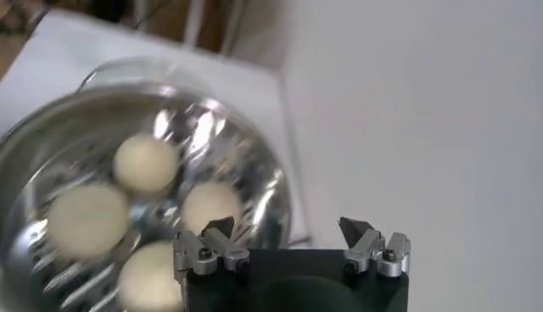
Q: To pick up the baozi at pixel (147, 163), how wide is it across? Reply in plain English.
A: Side to side, the width of the baozi at pixel (147, 163) is about 7.4 centimetres.
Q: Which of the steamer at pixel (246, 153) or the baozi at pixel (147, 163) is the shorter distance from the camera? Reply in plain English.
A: Between the steamer at pixel (246, 153) and the baozi at pixel (147, 163), the one that comes first in depth is the baozi.
